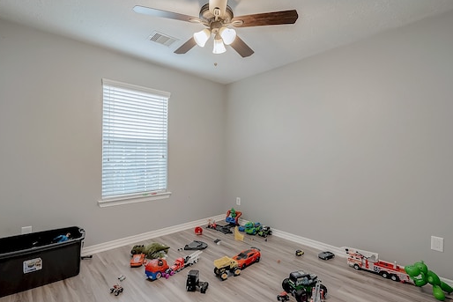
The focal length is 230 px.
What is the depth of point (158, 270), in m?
2.312
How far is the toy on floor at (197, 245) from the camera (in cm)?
304.0
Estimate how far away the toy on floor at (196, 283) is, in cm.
210.2
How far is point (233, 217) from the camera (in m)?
3.928
